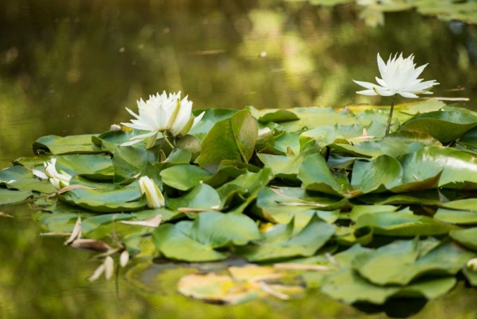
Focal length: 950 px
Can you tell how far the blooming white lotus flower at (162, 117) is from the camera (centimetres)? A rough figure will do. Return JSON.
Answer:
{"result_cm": 154}
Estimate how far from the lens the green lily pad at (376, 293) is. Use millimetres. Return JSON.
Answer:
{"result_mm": 1181}
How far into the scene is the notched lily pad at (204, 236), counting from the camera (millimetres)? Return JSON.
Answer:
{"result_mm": 1325}
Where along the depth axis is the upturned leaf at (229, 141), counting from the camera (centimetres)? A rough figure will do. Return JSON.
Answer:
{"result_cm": 151}
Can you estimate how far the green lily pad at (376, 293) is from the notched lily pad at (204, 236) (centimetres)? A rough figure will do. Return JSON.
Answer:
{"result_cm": 27}
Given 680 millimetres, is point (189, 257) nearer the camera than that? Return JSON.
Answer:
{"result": false}
